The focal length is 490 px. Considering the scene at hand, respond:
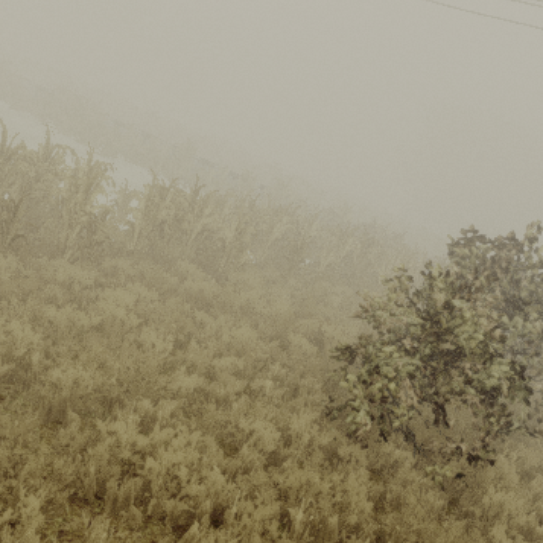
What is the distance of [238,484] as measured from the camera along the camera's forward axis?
5.14m

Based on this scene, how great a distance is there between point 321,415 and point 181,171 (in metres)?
18.2

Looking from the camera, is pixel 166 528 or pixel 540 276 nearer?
pixel 166 528

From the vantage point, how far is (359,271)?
16096mm

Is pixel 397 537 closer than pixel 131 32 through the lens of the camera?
Yes

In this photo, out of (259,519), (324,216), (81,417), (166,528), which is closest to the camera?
(259,519)

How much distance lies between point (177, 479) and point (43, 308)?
3.04 metres

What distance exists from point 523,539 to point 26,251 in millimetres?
8135

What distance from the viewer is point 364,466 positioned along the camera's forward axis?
592 centimetres

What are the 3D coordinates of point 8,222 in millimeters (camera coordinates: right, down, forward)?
(-3742, -721, 7863)

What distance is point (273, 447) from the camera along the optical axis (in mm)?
5559

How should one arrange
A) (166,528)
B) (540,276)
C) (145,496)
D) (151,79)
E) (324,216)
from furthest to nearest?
(151,79), (324,216), (540,276), (145,496), (166,528)

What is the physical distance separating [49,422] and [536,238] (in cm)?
765

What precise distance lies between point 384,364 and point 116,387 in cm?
317

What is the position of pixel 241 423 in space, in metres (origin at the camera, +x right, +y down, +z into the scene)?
(-0.30, 1.75, 5.80)

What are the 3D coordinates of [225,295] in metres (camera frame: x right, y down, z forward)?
(-0.78, 0.45, 9.43)

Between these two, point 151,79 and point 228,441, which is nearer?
point 228,441

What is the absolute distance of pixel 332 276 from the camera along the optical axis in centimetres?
1361

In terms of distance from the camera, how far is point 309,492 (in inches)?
195

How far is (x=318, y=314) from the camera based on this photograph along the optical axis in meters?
10.4
